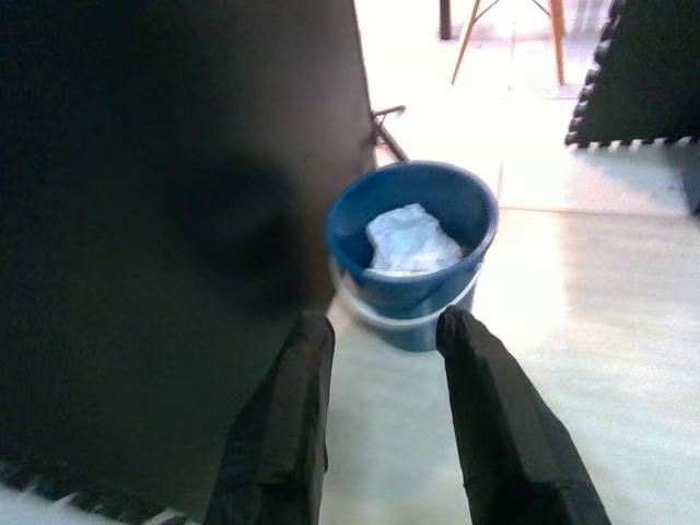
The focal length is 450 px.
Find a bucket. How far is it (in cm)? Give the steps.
Position in the image: (412, 253)
Edges: (375, 329), (433, 162)
Size in pixels = √((433 − 375)² + (329 − 162)²) = 177 px
Real size ≈ 32.0 cm
Depth = focal length × real size ÷ size in pixels = 450 × 32.0 ÷ 177 = 81.4 cm
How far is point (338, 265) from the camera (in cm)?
72.4
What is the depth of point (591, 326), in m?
0.841
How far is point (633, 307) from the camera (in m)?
0.851
